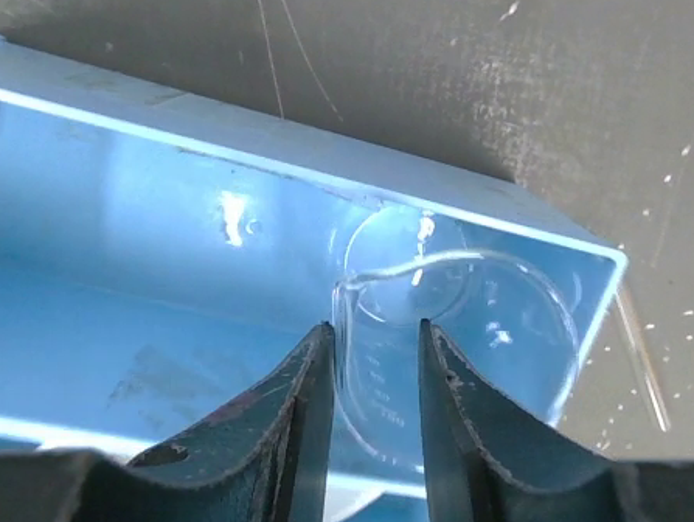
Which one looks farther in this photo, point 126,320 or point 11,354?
point 126,320

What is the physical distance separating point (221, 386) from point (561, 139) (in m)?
0.131

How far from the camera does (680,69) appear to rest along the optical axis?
0.616 feet

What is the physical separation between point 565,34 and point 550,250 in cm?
7.4

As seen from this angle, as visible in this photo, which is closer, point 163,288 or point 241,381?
point 241,381

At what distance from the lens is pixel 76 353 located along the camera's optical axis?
0.165 meters

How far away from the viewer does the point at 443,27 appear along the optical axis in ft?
0.591

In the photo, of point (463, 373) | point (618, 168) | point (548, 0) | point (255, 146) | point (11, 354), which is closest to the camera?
point (463, 373)

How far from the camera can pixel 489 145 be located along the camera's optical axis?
0.195 m

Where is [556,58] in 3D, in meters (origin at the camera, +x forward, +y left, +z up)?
(0.185, -0.066, 0.063)

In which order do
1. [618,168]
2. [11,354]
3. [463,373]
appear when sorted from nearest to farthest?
1. [463,373]
2. [11,354]
3. [618,168]

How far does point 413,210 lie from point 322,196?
3.0 cm

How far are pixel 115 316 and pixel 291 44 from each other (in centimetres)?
9.6

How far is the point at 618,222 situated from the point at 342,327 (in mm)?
104

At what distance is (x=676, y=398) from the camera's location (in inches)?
9.49

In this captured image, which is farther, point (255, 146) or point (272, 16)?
point (272, 16)

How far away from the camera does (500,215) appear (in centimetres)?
13.8

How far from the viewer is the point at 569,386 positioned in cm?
14.4

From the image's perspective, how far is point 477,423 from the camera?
8.6cm

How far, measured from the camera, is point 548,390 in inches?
5.84

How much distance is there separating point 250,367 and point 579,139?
0.420 ft

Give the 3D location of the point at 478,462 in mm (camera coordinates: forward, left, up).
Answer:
(70, -15, -24)

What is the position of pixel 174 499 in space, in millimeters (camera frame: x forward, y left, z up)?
(43, 12, -16)
